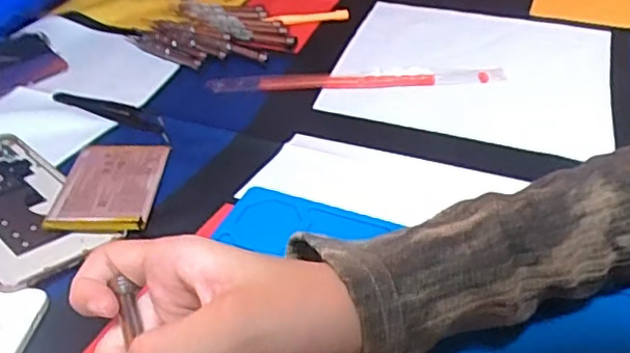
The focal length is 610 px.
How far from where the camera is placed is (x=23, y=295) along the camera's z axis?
0.313 meters

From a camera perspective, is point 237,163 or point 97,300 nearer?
point 97,300

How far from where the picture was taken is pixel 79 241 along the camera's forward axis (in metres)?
0.348

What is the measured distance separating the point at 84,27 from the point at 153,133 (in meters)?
0.189

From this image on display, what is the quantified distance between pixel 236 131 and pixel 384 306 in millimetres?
227

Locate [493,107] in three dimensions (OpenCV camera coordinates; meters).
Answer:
(0.143, -0.055, 0.492)

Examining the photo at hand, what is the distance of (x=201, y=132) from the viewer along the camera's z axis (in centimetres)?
43.0

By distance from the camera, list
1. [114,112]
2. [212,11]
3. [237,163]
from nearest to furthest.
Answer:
[237,163] → [114,112] → [212,11]

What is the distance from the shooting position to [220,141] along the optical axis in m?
0.418

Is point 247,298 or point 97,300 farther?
point 97,300

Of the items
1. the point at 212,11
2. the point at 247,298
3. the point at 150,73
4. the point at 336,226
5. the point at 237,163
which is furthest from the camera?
the point at 212,11

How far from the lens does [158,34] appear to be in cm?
53.6

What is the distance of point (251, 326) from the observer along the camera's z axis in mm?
207

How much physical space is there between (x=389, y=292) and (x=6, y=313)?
0.656ft

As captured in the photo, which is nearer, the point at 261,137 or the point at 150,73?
the point at 261,137

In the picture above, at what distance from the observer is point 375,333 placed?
22.3 cm

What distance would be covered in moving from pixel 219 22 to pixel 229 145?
0.609 ft

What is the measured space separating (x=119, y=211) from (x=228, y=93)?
14.3 centimetres

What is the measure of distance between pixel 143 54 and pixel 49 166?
159 millimetres

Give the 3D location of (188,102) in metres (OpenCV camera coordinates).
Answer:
(-0.094, -0.055, 0.458)

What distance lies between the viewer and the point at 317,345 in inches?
8.49

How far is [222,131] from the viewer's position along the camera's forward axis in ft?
1.396

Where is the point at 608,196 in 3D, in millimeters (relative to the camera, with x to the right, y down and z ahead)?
(132, 9, 276)
